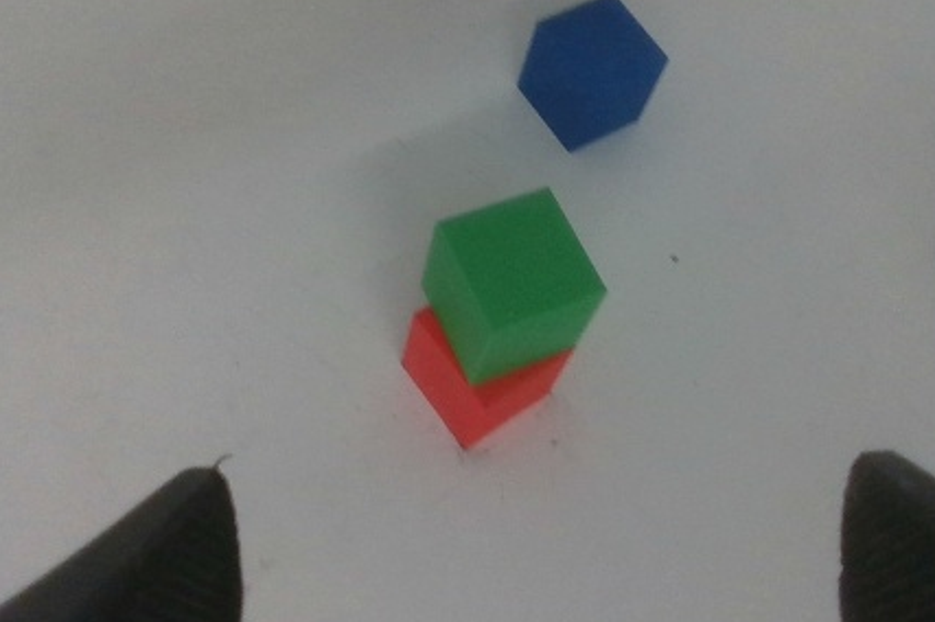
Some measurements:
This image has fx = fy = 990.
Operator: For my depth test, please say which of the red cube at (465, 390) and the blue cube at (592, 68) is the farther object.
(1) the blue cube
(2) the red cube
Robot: 1
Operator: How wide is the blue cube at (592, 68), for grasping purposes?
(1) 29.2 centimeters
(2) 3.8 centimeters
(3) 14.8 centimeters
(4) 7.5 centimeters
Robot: 4
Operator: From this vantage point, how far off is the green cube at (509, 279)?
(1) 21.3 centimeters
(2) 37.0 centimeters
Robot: 2
